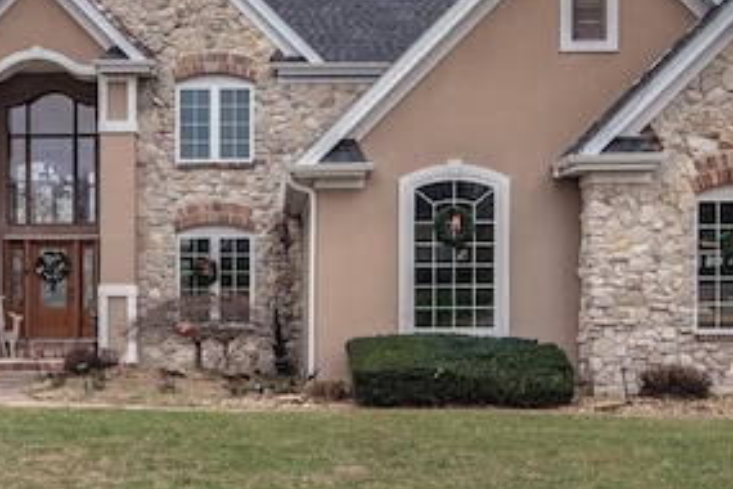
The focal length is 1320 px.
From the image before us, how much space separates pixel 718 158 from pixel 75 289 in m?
11.8

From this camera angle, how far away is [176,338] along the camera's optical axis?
22151 mm

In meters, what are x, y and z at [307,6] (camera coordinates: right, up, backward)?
(-1.07, 4.36, -24.08)

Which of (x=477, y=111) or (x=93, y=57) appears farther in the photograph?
(x=93, y=57)

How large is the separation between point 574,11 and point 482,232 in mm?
3324

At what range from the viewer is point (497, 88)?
18349mm

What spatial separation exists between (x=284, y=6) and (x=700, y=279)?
32.3 ft

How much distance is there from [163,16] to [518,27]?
282 inches

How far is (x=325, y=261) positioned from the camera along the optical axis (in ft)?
59.9

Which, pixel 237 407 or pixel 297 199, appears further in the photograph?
pixel 297 199

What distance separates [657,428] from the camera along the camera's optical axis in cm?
1384

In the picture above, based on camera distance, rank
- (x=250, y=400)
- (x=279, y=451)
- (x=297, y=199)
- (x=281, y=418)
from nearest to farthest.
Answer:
(x=279, y=451)
(x=281, y=418)
(x=250, y=400)
(x=297, y=199)

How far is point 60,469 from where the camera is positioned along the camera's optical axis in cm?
1104

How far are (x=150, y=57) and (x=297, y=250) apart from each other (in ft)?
13.8

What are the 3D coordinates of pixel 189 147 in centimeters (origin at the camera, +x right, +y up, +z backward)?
(-310, 168, -2297)

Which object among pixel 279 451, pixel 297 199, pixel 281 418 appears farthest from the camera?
pixel 297 199

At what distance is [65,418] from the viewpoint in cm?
1411

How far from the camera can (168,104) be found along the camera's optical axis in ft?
75.1

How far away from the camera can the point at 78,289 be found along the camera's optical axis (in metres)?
23.8

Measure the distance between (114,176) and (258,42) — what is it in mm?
3418

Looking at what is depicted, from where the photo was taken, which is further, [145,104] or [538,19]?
[145,104]

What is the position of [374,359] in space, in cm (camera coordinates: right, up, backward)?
(8, -138, -1639)

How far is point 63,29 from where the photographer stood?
22160 mm
